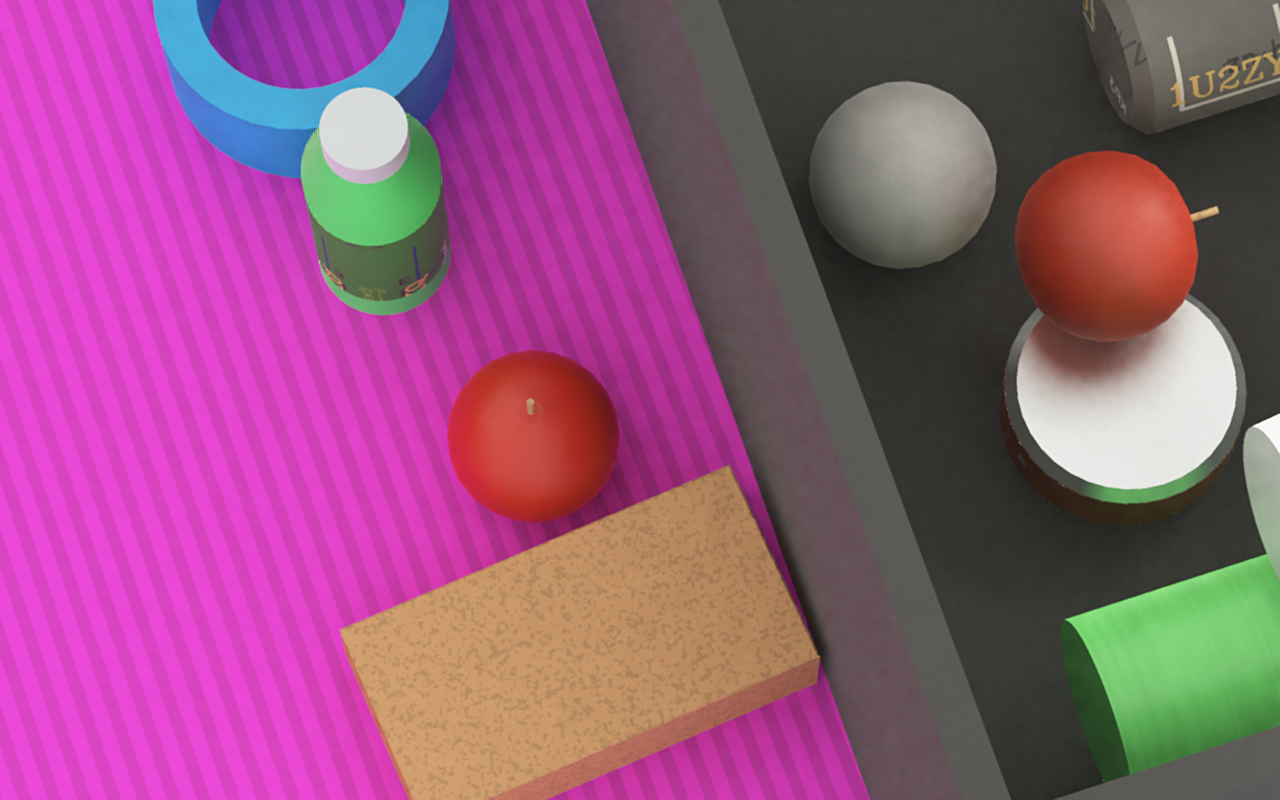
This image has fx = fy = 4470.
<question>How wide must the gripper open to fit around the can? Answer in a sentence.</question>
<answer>It measures about 0.3 feet.</answer>
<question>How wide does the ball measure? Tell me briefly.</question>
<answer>The ball: about 0.2 feet.</answer>
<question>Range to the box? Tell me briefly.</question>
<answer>Maybe 5.1 feet.</answer>
